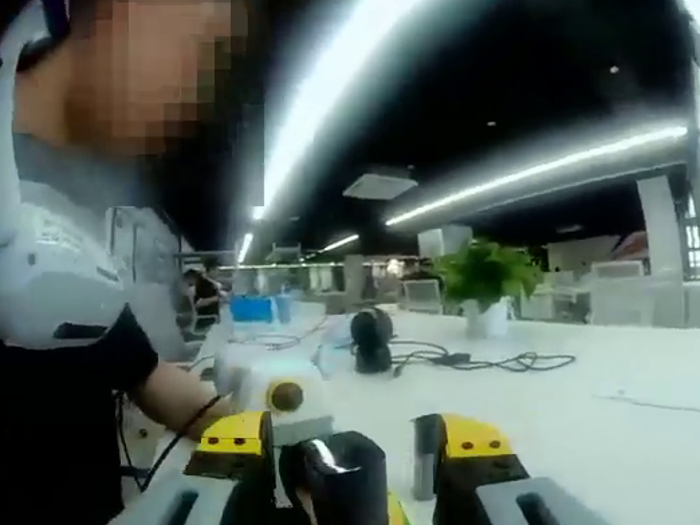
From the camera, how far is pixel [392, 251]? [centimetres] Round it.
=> approximately 552 cm
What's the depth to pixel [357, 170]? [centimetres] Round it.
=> approximately 387 cm
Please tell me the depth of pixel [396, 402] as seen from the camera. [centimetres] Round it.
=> approximately 42 cm
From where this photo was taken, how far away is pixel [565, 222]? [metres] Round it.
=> approximately 3.82 m
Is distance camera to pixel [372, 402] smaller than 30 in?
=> yes
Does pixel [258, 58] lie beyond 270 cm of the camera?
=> no
